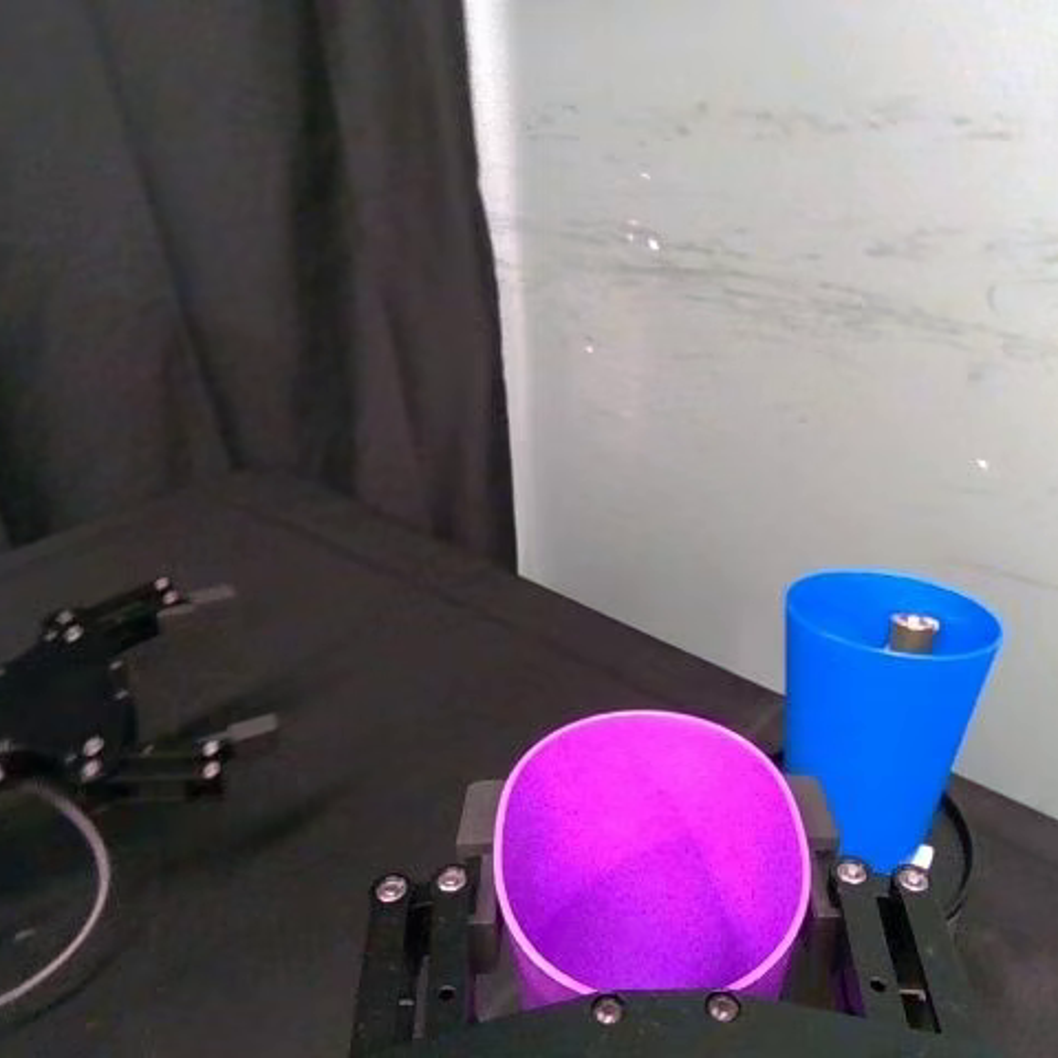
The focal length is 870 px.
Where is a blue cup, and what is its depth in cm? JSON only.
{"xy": [876, 715], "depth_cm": 24.2}
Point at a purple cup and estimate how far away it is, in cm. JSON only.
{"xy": [651, 836], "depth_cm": 16.7}
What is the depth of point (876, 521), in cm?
74.9
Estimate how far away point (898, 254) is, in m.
0.65
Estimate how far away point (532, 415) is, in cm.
99.3
